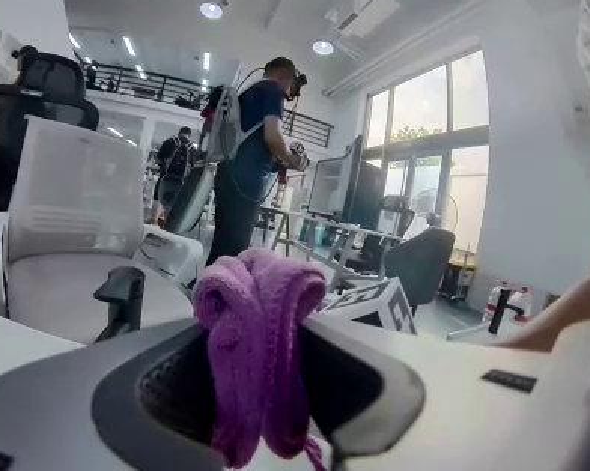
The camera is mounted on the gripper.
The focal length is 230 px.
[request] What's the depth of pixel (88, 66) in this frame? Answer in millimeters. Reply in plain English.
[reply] The distance between the lens and pixel (88, 66) is 3209 millimeters.
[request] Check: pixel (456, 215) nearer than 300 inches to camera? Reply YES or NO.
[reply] YES
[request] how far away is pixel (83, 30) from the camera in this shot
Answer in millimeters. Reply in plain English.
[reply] The distance between the lens and pixel (83, 30) is 2930 millimeters.
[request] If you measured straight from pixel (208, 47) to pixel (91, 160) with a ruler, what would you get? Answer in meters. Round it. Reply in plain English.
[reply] Between pixel (208, 47) and pixel (91, 160), the distance is 6.32 meters.
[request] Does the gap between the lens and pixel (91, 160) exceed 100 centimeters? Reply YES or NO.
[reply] NO
